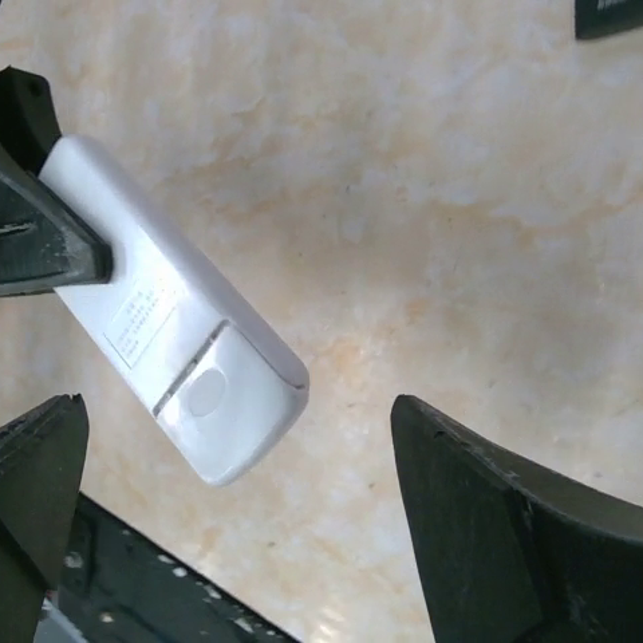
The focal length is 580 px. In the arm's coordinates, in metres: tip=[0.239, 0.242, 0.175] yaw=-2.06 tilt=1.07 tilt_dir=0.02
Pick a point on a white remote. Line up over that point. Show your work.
White remote: pixel (216, 375)
Spot straight below the gripper: (304, 395)
Error right in the picture ≈ -0.029 m
Error up in the picture ≈ 0.005 m
Picture right, in the arm's axes = (cos(yaw), sin(yaw)) = (cos(-2.06), sin(-2.06)) = (-0.470, -0.883)
Picture up, in the arm's axes = (-sin(yaw), cos(yaw)) = (0.883, -0.470)
Move = error right × picture right + error up × picture up = -0.029 × (-0.470, -0.883) + 0.005 × (0.883, -0.470) = (0.018, 0.023) m
Target = tip + move = (0.239, 0.242) + (0.018, 0.023) = (0.257, 0.265) m
Length of the move = √(0.018² + 0.023²) = 0.029 m
Already lined up (within 0.02 m)? 0.029 ≥ 0.02, so no
